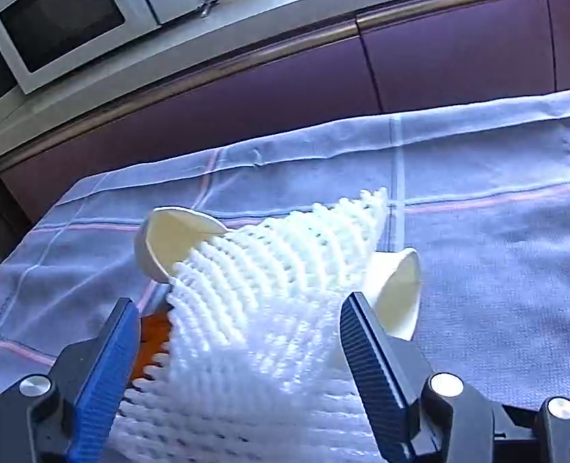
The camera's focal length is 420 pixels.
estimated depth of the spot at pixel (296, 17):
21.4 in
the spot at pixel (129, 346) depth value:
4.2 in
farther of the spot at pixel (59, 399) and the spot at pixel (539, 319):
The spot at pixel (539, 319)
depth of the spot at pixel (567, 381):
5.9 in
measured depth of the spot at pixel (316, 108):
24.9 in
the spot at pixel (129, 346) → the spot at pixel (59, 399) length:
1.4 in
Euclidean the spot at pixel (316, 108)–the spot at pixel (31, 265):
18.2 in
